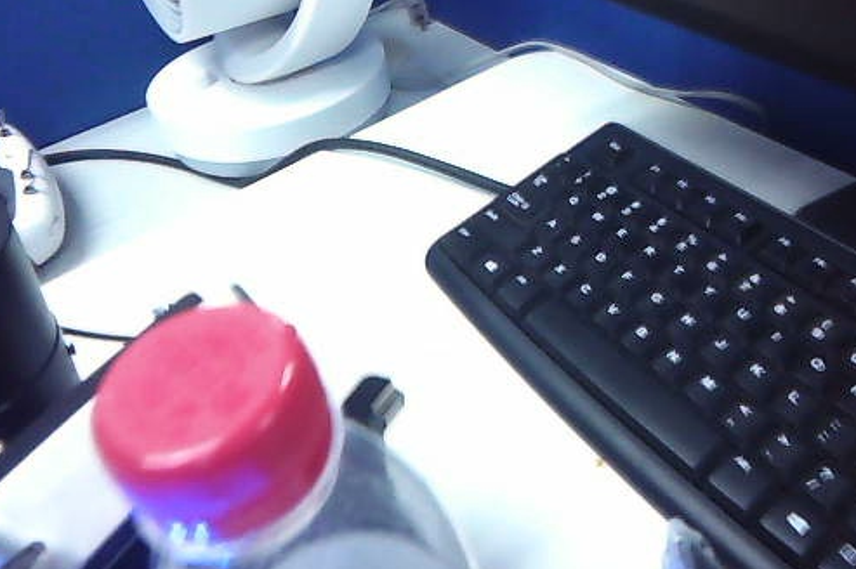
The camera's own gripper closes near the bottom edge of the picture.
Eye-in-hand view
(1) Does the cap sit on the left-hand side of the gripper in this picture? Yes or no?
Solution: yes
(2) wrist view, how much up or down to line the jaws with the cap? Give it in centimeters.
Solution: For the arm to point straight at the cap, its up/down shift in the gripper's own frame is 0.9 centimeters up.
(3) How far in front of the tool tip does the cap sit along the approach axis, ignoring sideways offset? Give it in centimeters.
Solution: The forward distance from the fingertips along the gripper's pointing direction to the cap is 1.2 centimeters.
